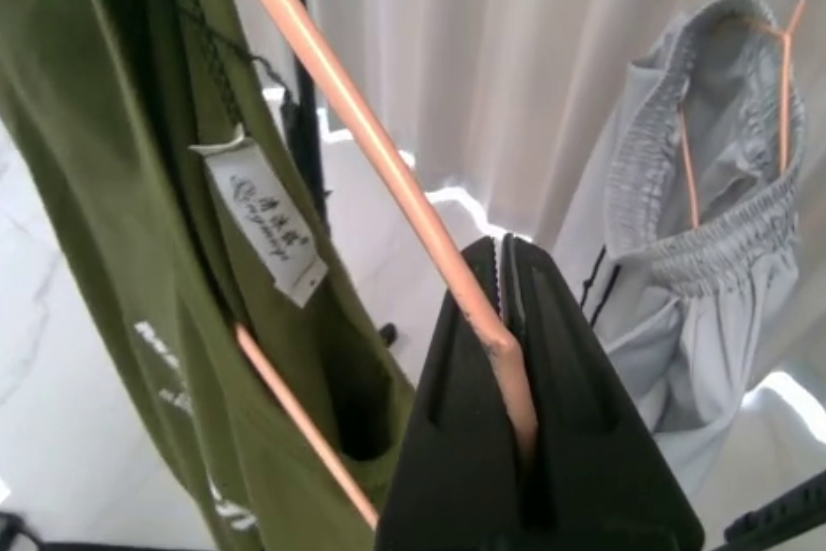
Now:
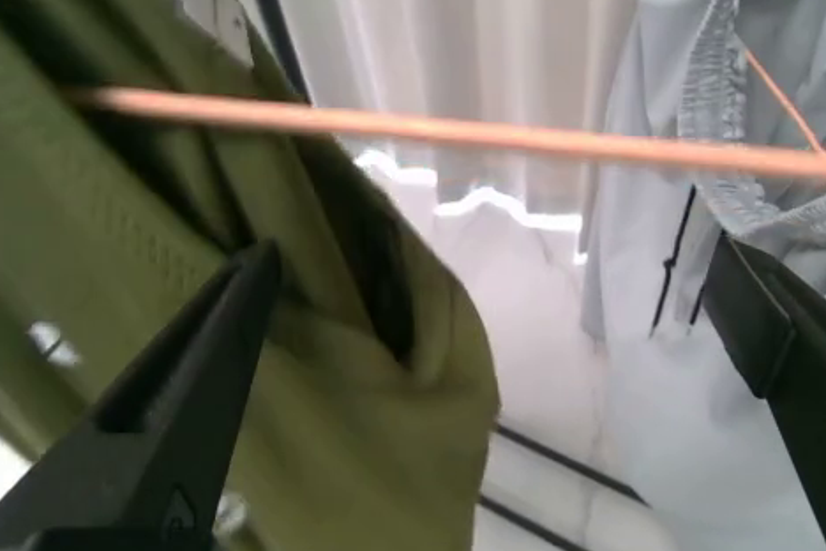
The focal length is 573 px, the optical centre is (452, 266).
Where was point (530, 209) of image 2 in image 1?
[490, 219]
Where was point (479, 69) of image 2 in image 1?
[471, 80]
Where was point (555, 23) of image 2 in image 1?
[547, 56]
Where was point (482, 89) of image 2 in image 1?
[474, 97]
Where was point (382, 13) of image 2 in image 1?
[392, 8]
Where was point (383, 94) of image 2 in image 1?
[378, 82]
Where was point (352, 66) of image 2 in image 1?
[353, 49]
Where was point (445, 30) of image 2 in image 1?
[447, 38]
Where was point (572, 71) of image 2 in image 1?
[554, 102]
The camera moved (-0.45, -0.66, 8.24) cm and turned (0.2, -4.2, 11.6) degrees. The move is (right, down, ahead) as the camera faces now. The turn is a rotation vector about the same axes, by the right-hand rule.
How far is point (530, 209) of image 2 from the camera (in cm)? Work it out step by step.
Same point in image 1: (490, 219)
Lens distortion: small
Corrected for the turn = (490, 219) rotated by (-0.2, 4.2, -11.6) degrees = (522, 210)
Disparity in x = 522 - 530 = -8 px, too small to triangulate
Depth ≈ 152.2 cm
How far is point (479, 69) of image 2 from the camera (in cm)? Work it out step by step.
Same point in image 1: (471, 80)
Lens distortion: small
Corrected for the turn = (471, 80) rotated by (-0.2, 4.2, -11.6) degrees = (475, 77)
Disparity in y = 77 - 69 = 8 px, too small to triangulate
Depth ≈ 131.3 cm
